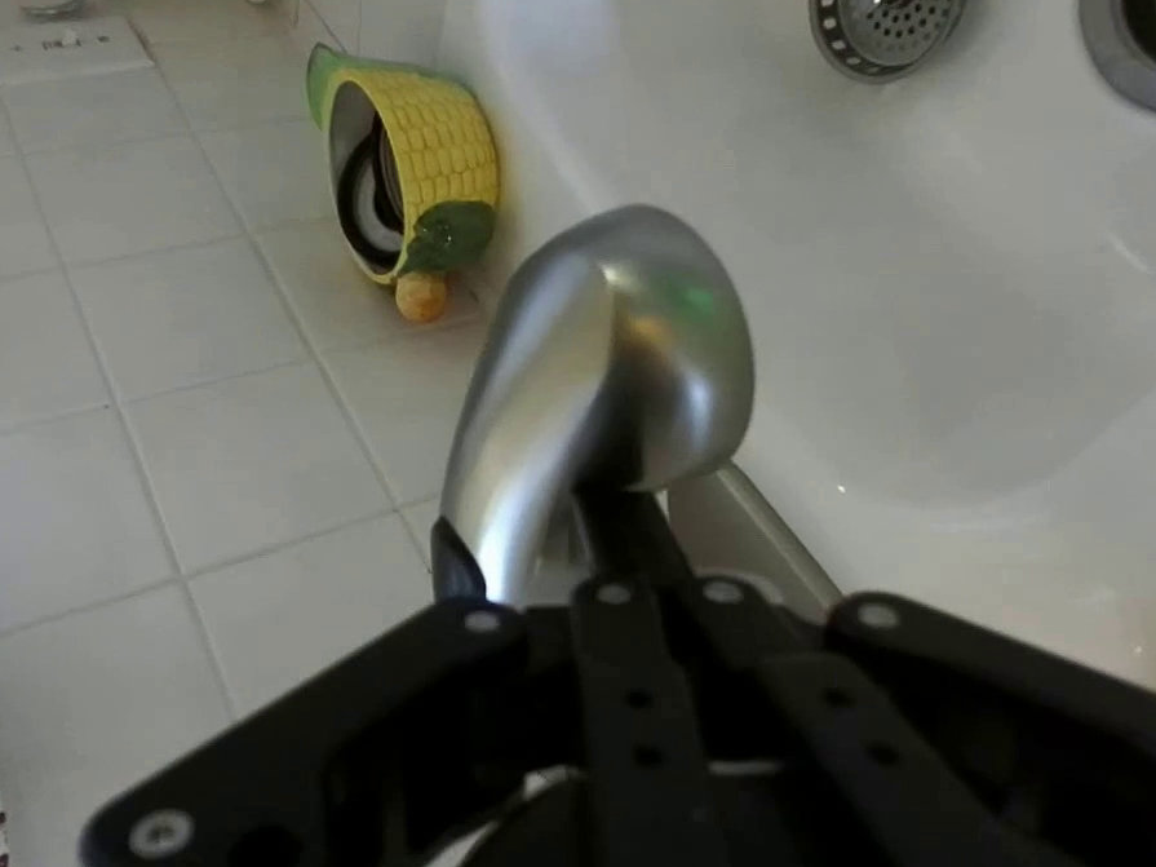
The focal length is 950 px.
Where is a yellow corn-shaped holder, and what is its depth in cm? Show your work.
Pixel: (444, 158)
Edges: (386, 62), (447, 297)
Size in pixels = √((447 − 386)² + (297 − 62)²) = 243 px
True size ≈ 13.3 cm
Distance = focal length × true size / size in pixels = 950 × 13.3 / 243 = 52.0 cm
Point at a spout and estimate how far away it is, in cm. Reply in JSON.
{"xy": [664, 313], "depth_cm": 14.4}
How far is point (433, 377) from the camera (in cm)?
54.2
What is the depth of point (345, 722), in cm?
9.9
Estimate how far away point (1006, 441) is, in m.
0.395
